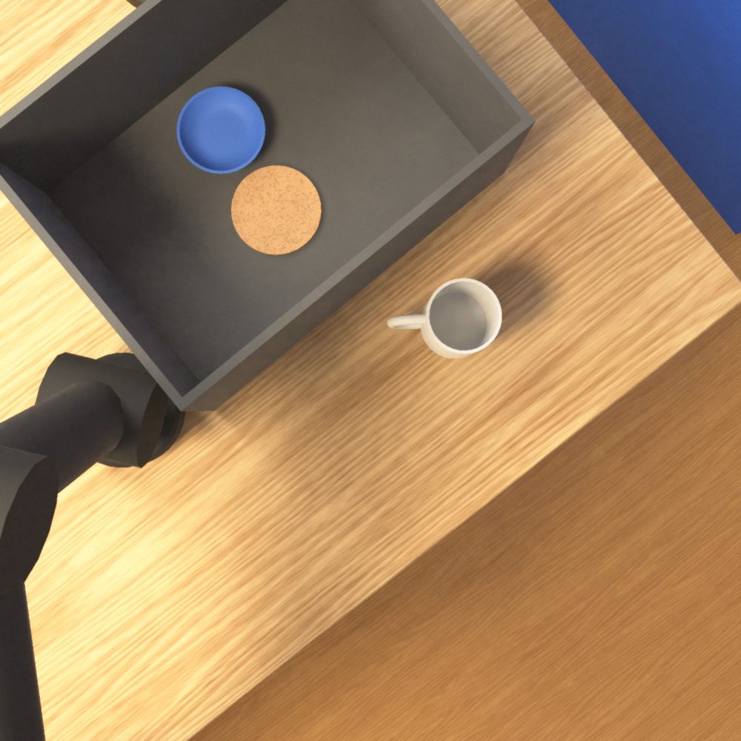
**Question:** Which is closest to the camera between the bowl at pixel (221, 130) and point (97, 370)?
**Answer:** point (97, 370)

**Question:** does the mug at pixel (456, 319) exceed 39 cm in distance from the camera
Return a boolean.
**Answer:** true

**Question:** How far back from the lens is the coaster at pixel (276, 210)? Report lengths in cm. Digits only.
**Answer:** 92.8

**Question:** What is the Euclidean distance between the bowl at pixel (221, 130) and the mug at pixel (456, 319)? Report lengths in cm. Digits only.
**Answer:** 32.1

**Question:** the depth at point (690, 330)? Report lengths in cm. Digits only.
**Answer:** 93.4

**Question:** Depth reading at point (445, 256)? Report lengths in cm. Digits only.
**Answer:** 93.5

